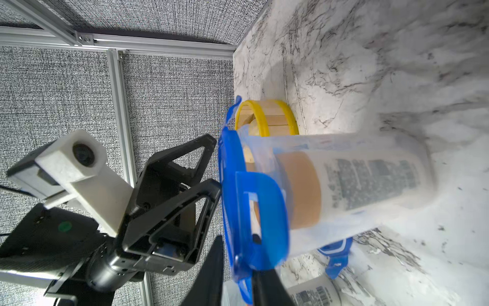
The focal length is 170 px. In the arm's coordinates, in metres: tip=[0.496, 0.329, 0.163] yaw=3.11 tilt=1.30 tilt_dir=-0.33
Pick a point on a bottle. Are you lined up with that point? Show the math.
Bottle: at (370, 185)
Spot straight below the gripper: (391, 214)
Error right in the image ≈ 0.006 m (measured in the arm's xy plane; from this camera angle, the point appears left of the landing spot)
Error up in the image ≈ 0.027 m
Image right, in the arm's axes = (cos(yaw), sin(yaw)) = (cos(3.11), sin(3.11)) = (-1.000, 0.032)
Image up, in the arm's axes = (-sin(yaw), cos(yaw)) = (-0.032, -1.000)
Move = error right × image right + error up × image up = 0.006 × (-1.000, 0.032) + 0.027 × (-0.032, -1.000) = (-0.007, -0.027) m
Goal = tip + move = (0.496, 0.329) + (-0.007, -0.027) = (0.489, 0.302) m
Length of the move = √((-0.007)² + (-0.027)²) = 0.028 m
Lined up (within 0.02 m)? 0.028 ≥ 0.02, so no
